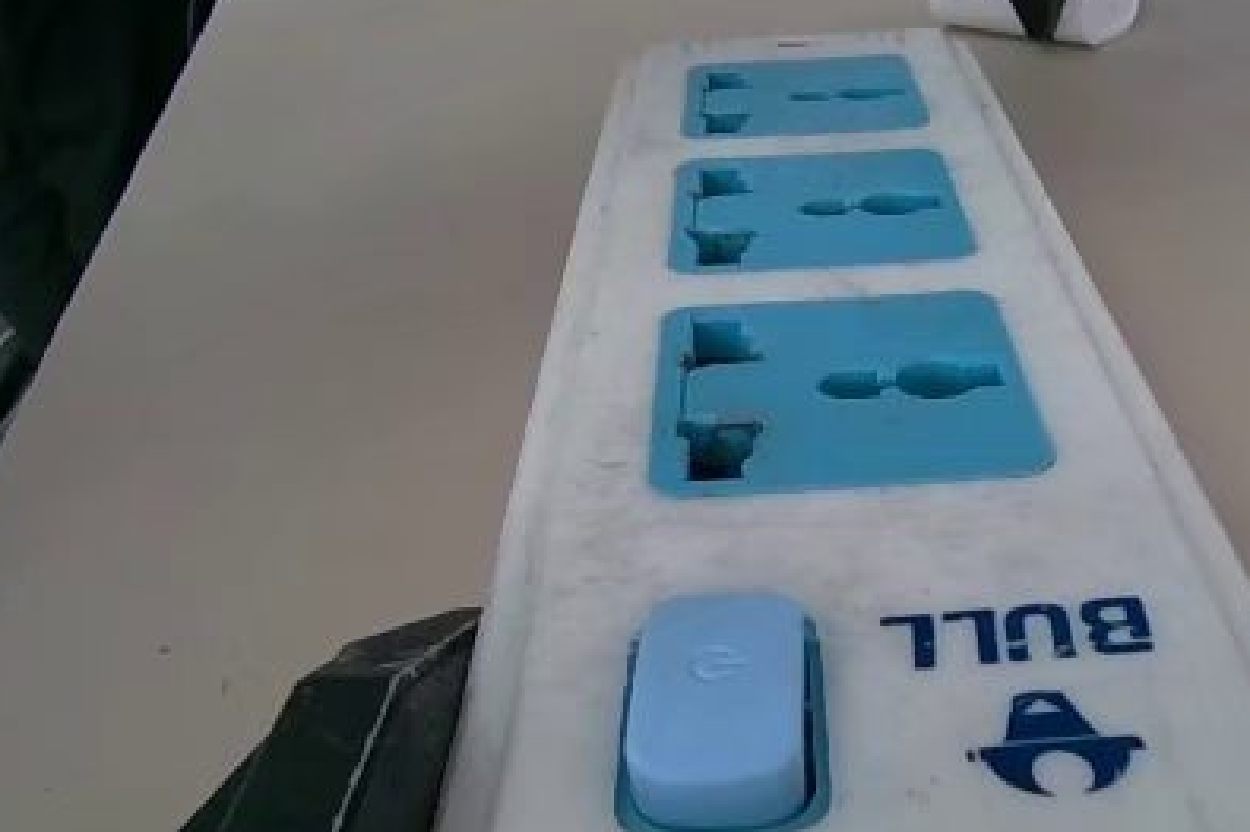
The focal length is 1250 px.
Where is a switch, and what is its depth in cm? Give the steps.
Position in the image: (719, 757)
Opposite edges: (628, 711), (808, 711)
Size in the image = 808 − 628 = 180 px
Physical size ≈ 1.0 cm
Distance from the camera = focal length × physical size ÷ size in the image = 1250 × 1.0 ÷ 180 = 6.9 cm
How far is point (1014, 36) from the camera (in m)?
0.285
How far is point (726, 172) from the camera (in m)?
0.150
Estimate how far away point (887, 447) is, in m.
0.100
